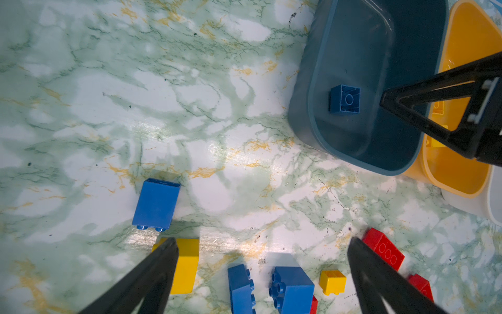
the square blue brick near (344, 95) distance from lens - 23.3 centimetres
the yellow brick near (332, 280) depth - 23.7 centimetres
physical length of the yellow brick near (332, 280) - 3.7 centimetres
